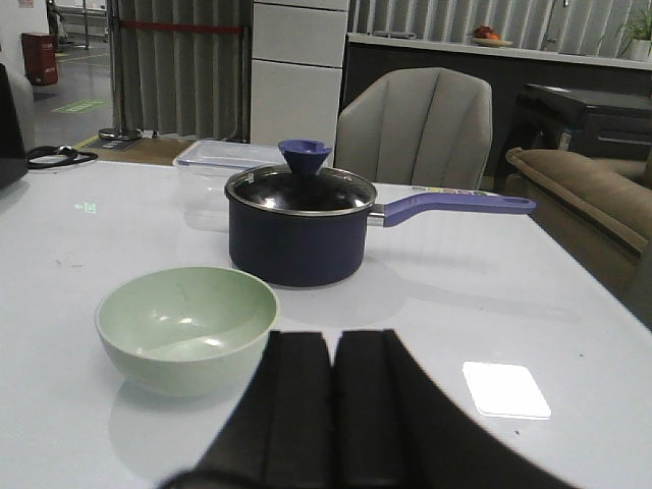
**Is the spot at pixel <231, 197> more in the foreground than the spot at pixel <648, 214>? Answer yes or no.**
yes

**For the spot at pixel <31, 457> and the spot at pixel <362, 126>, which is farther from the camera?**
spot at pixel <362, 126>

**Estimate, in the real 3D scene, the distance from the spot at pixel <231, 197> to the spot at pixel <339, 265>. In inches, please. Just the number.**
5.5

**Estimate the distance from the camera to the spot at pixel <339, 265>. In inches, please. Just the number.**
21.8

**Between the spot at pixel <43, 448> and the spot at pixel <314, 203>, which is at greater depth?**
spot at pixel <314, 203>

